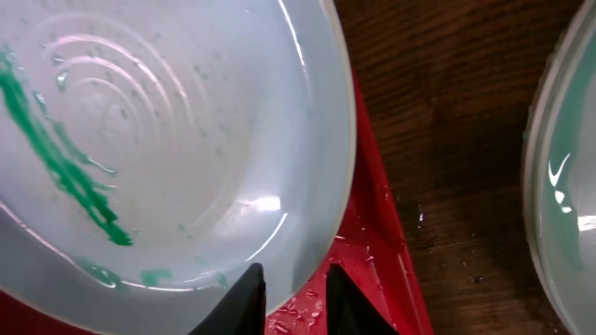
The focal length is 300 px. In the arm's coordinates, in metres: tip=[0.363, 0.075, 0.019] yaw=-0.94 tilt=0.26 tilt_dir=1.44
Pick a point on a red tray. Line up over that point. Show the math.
Red tray: pixel (369, 247)
Where the gripper would land: (305, 246)
Offset right in the image ≈ 0.023 m
Offset up in the image ≈ -0.004 m
Image right, in the arm's axes = (cos(yaw), sin(yaw)) = (cos(-0.94), sin(-0.94)) = (0.590, -0.808)
Image up, in the arm's axes = (-sin(yaw), cos(yaw)) = (0.808, 0.590)
Move = offset right * image right + offset up * image up = 0.023 * (0.590, -0.808) + (-0.004) * (0.808, 0.590) = (0.010, -0.021) m
Target = tip + move = (0.363, 0.075) + (0.010, -0.021) = (0.373, 0.054) m
Length of the move = sqrt(0.010^2 + (-0.021)^2) = 0.023 m
Lined up to begin with (within 0.02 m)? 0.023 >= 0.02, so no
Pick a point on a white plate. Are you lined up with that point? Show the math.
White plate: pixel (193, 88)
Where the gripper would land: (305, 246)
Offset right in the image ≈ -0.043 m
Offset up in the image ≈ 0.057 m
Image right, in the arm's axes = (cos(yaw), sin(yaw)) = (cos(-0.94), sin(-0.94)) = (0.590, -0.808)
Image up, in the arm's axes = (-sin(yaw), cos(yaw)) = (0.808, 0.590)
Move = offset right * image right + offset up * image up = -0.043 * (0.590, -0.808) + 0.057 * (0.808, 0.590) = (0.021, 0.068) m
Target = tip + move = (0.363, 0.075) + (0.021, 0.068) = (0.384, 0.143) m
Length of the move = sqrt(0.021^2 + 0.068^2) = 0.071 m
Lined up (within 0.02 m)? 0.071 >= 0.02, so no
